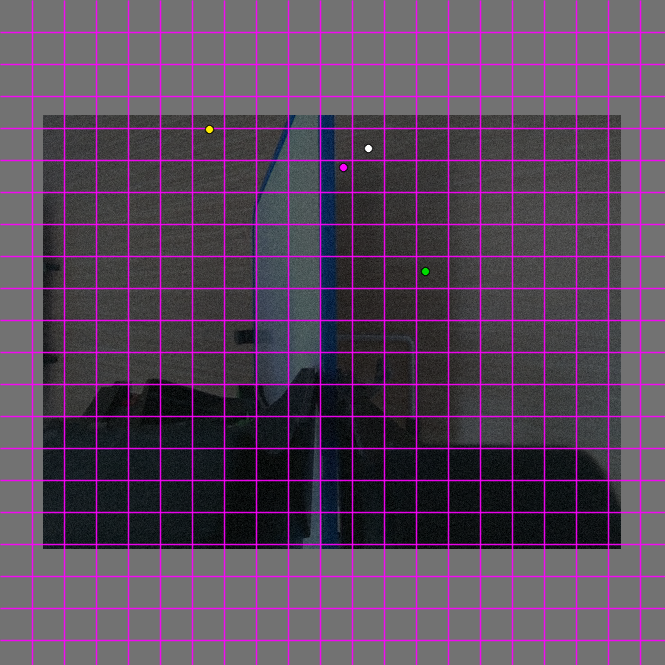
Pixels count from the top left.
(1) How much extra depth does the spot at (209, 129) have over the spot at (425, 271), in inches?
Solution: 4.4 inches.
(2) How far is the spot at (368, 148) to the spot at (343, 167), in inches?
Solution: 1.0 inches.
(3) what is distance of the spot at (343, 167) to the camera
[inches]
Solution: 12.1 inches.
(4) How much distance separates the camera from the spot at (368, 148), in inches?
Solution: 11.6 inches.
